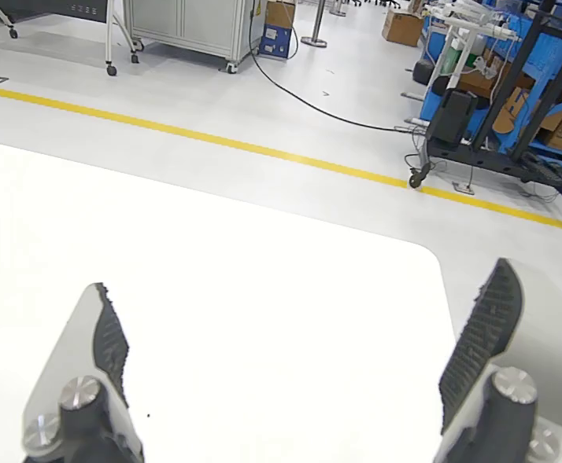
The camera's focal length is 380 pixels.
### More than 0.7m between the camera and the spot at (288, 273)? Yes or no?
No.

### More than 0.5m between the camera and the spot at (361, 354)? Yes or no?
No.

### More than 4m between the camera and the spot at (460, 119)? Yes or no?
No.

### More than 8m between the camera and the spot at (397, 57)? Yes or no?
No.

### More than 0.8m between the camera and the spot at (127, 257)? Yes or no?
No.

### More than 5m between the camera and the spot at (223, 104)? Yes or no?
No.

